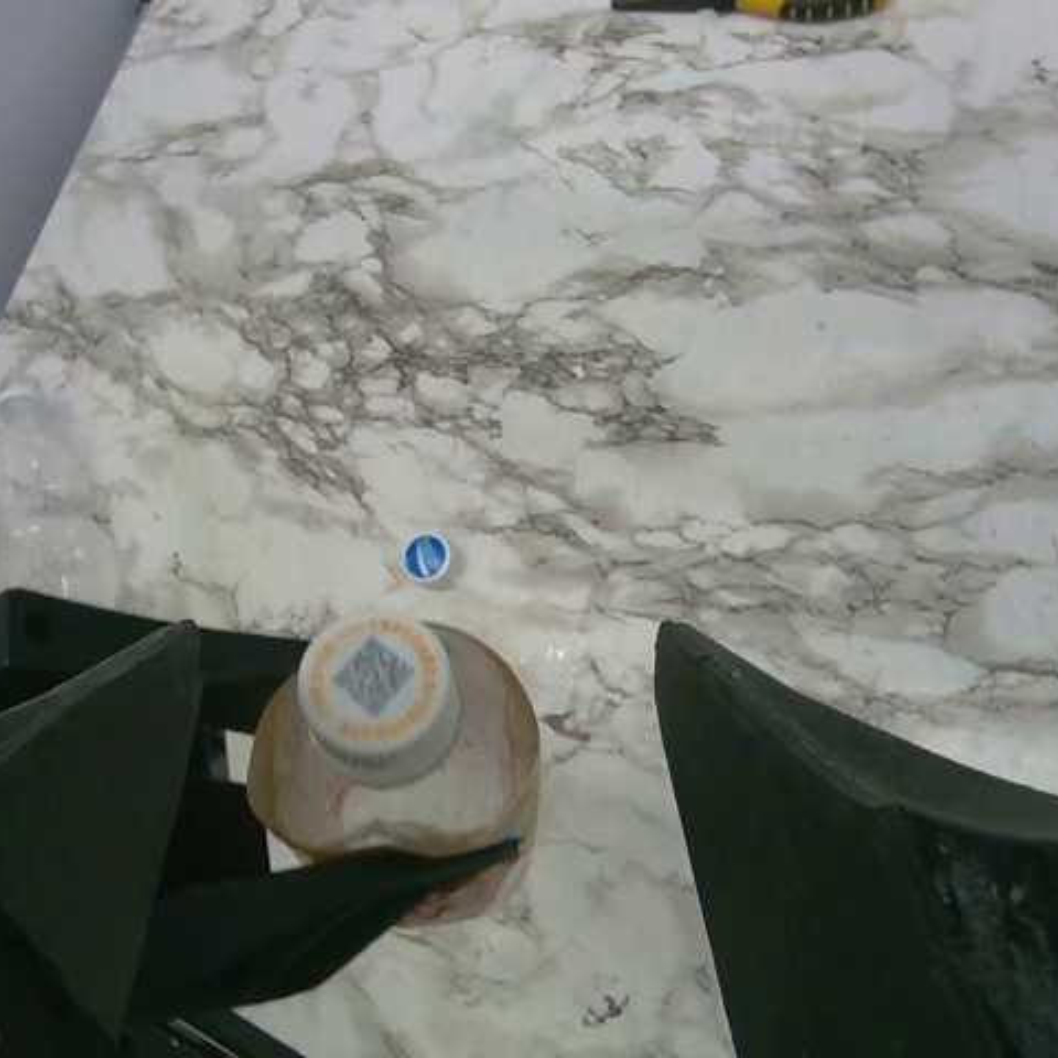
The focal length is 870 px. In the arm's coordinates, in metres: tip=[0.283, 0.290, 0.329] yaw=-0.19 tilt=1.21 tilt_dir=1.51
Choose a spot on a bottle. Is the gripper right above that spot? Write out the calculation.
Bottle: at (397, 743)
Where the gripper would land: (453, 663)
Error right in the image ≈ -0.010 m
Error up in the image ≈ -0.014 m
Image right, in the arm's axes = (cos(yaw), sin(yaw)) = (cos(-0.19), sin(-0.19)) = (0.982, -0.189)
Image up, in the arm's axes = (-sin(yaw), cos(yaw)) = (0.189, 0.982)
Move = error right × image right + error up × image up = -0.010 × (0.982, -0.189) + (-0.014) × (0.189, 0.982) = (-0.012, -0.012) m
Target = tip + move = (0.283, 0.290) + (-0.012, -0.012) = (0.271, 0.278) m
Length of the move = √((-0.012)² + (-0.012)²) = 0.017 m
Lined up (within 0.02 m)? 0.017 < 0.02, so yes
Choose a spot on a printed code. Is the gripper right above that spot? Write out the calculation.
Printed code: at (373, 673)
Where the gripper would land: (453, 663)
Error right in the image ≈ -0.014 m
Error up in the image ≈ -0.002 m
Image right, in the arm's axes = (cos(yaw), sin(yaw)) = (cos(-0.19), sin(-0.19)) = (0.982, -0.189)
Image up, in the arm's axes = (-sin(yaw), cos(yaw)) = (0.189, 0.982)
Move = error right × image right + error up × image up = -0.014 × (0.982, -0.189) + (-0.002) × (0.189, 0.982) = (-0.014, 0.001) m
Target = tip + move = (0.283, 0.290) + (-0.014, 0.001) = (0.269, 0.291) m
Length of the move = √((-0.014)² + 0.001²) = 0.014 m
Lined up (within 0.02 m)? 0.014 < 0.02, so yes
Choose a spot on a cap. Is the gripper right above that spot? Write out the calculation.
Cap: at (428, 560)
Where the gripper would land: (453, 663)
Error right in the image ≈ -0.111 m
Error up in the image ≈ 0.112 m
Image right, in the arm's axes = (cos(yaw), sin(yaw)) = (cos(-0.19), sin(-0.19)) = (0.982, -0.189)
Image up, in the arm's axes = (-sin(yaw), cos(yaw)) = (0.189, 0.982)
Move = error right × image right + error up × image up = -0.111 × (0.982, -0.189) + 0.112 × (0.189, 0.982) = (-0.088, 0.131) m
Target = tip + move = (0.283, 0.290) + (-0.088, 0.131) = (0.195, 0.421) m
Length of the move = √((-0.088)² + 0.131²) = 0.158 m
Lined up (within 0.02 m)? 0.158 ≥ 0.02, so no
